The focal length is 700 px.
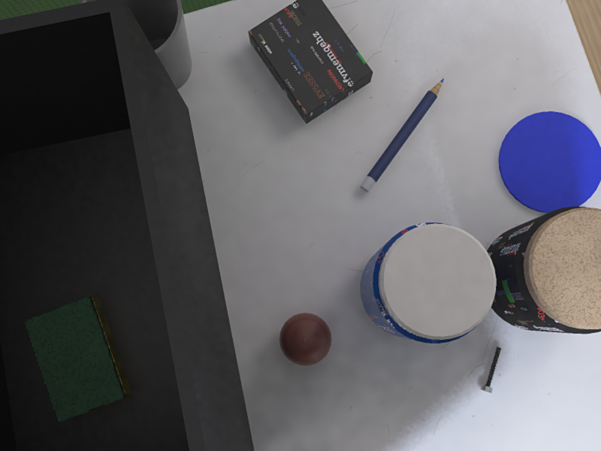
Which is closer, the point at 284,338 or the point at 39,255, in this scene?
the point at 284,338

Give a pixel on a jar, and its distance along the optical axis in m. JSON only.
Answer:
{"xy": [429, 283], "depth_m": 0.451}

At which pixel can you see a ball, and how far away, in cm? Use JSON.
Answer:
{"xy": [305, 339], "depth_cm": 54.8}

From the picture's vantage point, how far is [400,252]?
17.84 inches

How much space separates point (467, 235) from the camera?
454 millimetres

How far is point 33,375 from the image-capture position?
1.923ft

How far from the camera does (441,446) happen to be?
57.8 cm

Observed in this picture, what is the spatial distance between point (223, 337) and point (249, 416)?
91 millimetres

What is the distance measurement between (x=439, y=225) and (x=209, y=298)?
0.555 feet

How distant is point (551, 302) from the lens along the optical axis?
46.6 centimetres

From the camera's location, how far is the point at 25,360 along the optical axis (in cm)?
58.8

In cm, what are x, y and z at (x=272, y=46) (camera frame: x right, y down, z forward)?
(-2.4, -15.2, 59.4)

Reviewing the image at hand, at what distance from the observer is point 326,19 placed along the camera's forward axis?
0.597m

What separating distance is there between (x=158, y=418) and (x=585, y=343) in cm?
36.1

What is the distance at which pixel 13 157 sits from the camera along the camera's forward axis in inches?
24.02

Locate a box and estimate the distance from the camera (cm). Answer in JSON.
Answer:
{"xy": [310, 57], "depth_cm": 59.3}

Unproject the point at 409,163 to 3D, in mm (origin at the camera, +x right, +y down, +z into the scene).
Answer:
(94, -54, 608)

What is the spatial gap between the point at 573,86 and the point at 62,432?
0.526m

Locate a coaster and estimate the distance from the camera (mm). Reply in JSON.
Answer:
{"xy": [550, 161], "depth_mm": 602}

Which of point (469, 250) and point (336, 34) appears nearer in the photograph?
point (469, 250)

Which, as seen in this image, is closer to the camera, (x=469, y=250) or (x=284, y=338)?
(x=469, y=250)
